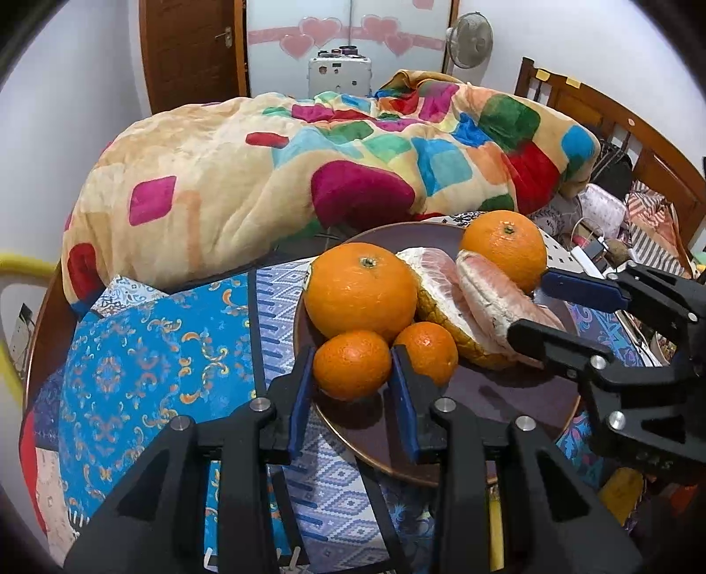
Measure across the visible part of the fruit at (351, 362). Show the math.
Real span ≈ 2.6 cm
Opposite edges: (343, 333), (361, 397)
Span in pixels = √((361 − 343)² + (397 − 333)²) = 66 px
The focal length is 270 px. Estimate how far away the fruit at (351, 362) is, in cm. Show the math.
Depth = focal length × real span ÷ span in pixels = 270 × 2.6 ÷ 66 = 10.6 cm
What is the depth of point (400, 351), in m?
0.108
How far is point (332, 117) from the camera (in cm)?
68.0
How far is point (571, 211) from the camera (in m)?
0.528
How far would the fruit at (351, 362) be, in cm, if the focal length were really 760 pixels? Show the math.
Depth = focal length × real span ÷ span in pixels = 760 × 2.6 ÷ 66 = 29.9 cm
